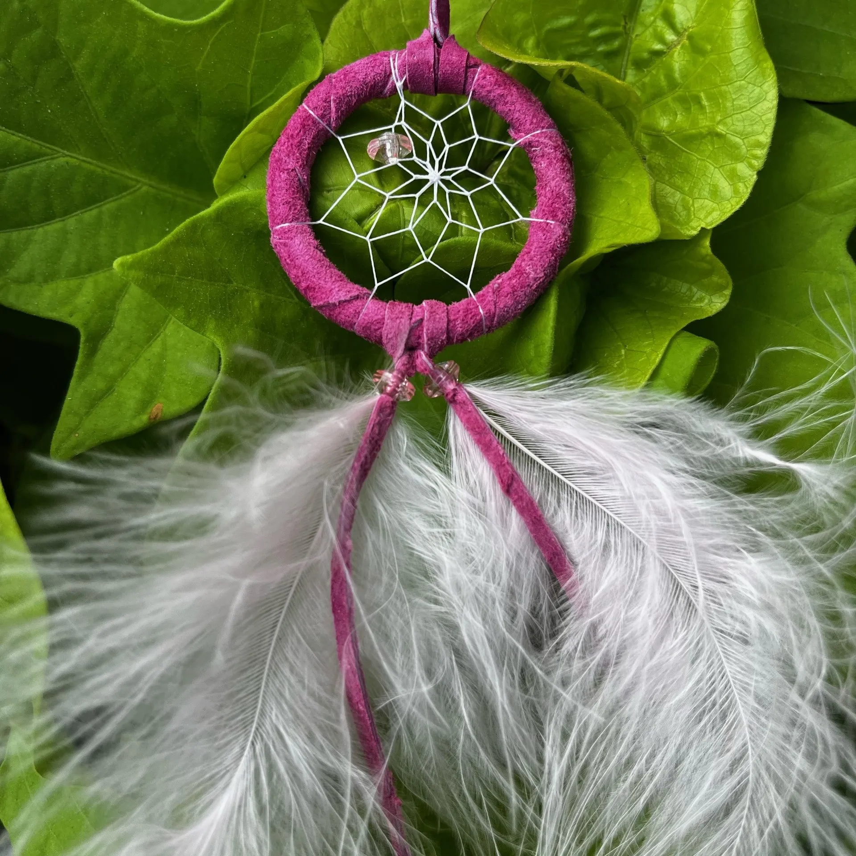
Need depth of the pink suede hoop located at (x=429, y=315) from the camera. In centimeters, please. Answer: 23.7 centimeters
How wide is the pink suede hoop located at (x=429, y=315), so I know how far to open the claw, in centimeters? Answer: 6.5 centimeters
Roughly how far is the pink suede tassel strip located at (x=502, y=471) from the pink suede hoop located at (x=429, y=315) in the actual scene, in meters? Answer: 0.036 meters
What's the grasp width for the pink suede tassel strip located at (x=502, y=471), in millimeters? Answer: 4 millimeters
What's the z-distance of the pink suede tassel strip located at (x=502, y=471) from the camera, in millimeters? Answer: 241 millimeters
